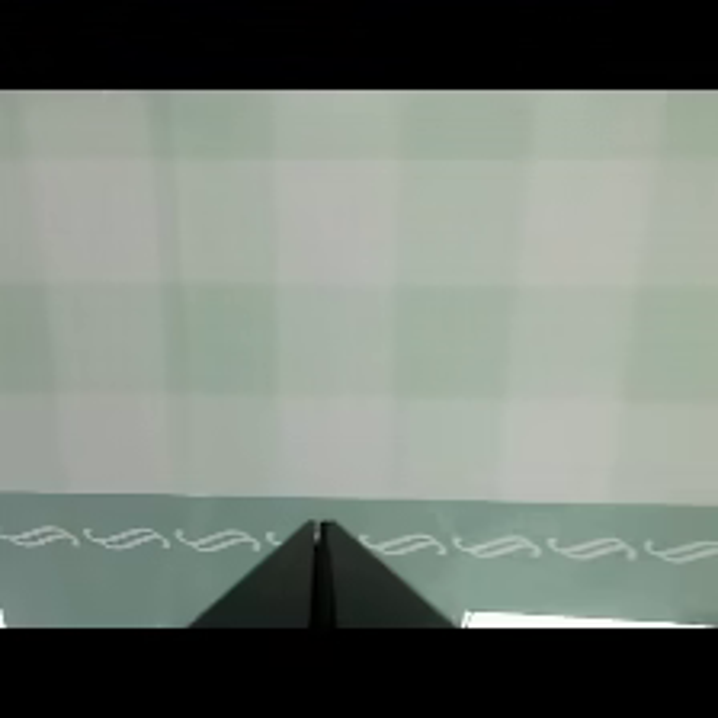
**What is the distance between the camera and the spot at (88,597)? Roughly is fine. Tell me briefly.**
Its depth is about 309 mm.

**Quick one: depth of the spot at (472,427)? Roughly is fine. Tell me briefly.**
Close to 277 mm.

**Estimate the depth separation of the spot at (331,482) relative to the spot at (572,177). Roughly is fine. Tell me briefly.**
Depth difference is 41 mm.

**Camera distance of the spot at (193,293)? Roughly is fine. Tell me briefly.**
It's 263 mm away.

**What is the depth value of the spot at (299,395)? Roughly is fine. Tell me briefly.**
Estimated at 275 mm.

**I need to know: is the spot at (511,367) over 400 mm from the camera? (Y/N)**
N

